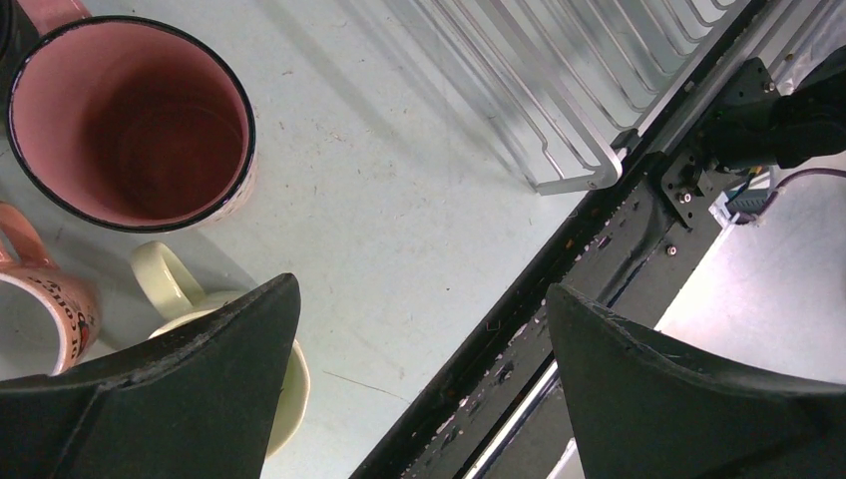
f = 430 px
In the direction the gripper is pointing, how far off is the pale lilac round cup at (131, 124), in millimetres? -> 140
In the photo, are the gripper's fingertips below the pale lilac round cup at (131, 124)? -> yes
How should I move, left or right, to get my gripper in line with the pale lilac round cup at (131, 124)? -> left
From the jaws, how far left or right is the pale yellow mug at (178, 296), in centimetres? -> 12 to the left
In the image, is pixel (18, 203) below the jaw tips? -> no
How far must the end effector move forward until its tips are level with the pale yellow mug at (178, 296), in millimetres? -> 35
